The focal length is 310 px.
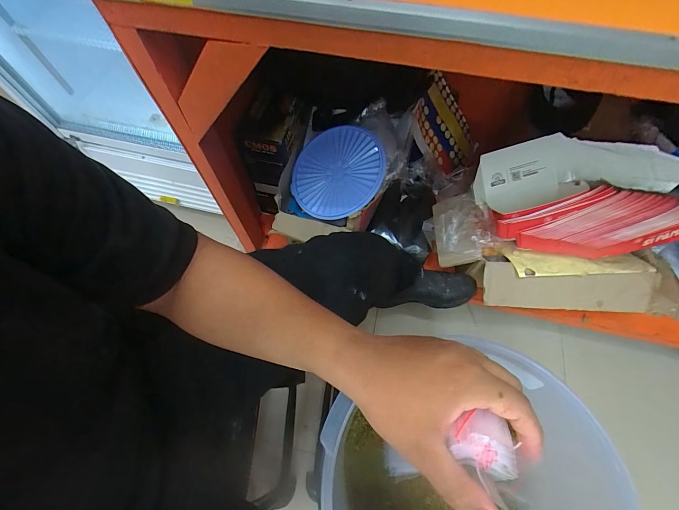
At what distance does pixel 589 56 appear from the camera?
28.7 cm

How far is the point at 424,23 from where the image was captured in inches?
11.43

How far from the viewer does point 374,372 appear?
0.224 meters

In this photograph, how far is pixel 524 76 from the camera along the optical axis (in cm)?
30.9

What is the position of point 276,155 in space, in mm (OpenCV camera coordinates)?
(-154, -243, 753)

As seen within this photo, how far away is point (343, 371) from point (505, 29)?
339 millimetres

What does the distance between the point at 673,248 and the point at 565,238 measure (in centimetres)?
43.2

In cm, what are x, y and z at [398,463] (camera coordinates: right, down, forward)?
(4.7, 16.5, 24.3)

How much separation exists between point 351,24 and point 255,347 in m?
0.331

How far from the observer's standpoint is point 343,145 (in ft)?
2.610

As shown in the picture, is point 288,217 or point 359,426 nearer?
point 359,426

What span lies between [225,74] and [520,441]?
0.504m

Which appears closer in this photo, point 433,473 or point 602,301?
point 433,473

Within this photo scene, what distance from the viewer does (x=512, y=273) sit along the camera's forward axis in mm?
731

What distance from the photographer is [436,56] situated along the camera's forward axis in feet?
1.025

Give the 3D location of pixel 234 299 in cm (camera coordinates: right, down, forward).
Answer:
(-9.9, 4.2, 29.0)

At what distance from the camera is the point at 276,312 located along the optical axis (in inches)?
10.77

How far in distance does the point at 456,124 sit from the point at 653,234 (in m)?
0.614

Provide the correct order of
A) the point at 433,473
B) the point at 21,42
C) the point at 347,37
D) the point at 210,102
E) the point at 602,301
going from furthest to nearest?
1. the point at 21,42
2. the point at 602,301
3. the point at 210,102
4. the point at 347,37
5. the point at 433,473

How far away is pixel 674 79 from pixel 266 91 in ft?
2.305

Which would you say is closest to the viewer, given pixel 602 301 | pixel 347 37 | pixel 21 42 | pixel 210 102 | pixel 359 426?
pixel 347 37

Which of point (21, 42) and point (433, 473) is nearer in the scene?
point (433, 473)

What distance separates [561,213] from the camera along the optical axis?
0.676 m
